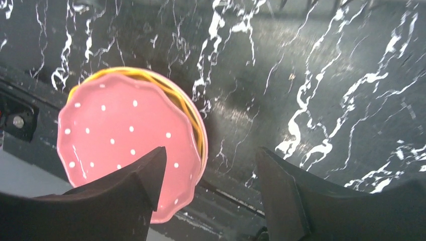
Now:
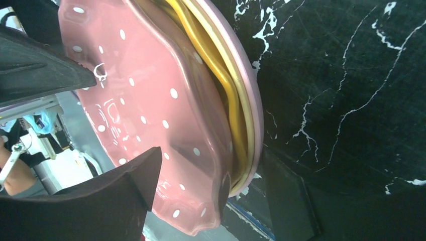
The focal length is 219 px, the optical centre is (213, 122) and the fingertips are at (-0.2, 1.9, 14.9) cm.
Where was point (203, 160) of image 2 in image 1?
[181, 169]
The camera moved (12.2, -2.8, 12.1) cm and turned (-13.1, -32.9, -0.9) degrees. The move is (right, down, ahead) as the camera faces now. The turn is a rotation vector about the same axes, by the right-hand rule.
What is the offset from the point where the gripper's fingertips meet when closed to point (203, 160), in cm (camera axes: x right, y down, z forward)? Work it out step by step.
Match in image 1: (181, 169)
Lens distortion: small
Without the rotation = (181, 169) rotated by (13.1, 32.9, 0.9) degrees = (313, 119)
Shift in x = 313 - 203 = 110 px
Pixels from centre = 313 - 213 = 100 px
Depth = (focal length * move right - pixels from centre * move ahead) / shift = (219 * 12.2 - 100 * 12.1) / 110 = (2671.8 - 1210) / 110 = 1461.8 / 110 = 13.3 cm
Right of the camera = (x - centre x) * depth / focal length = (203 - 213) * 13.3 / 219 = -0.6 cm
Down from the camera = (y - centre y) * depth / focal length = (160 - 122) * 13.3 / 219 = 2.3 cm
Offset = (right, down, depth) - fingertips = (-0.6, 2.3, 13.3) - (-0.2, 1.9, 14.9) = (-0.4, 0.4, -1.6) cm
Is that point where the fingertips would close? yes
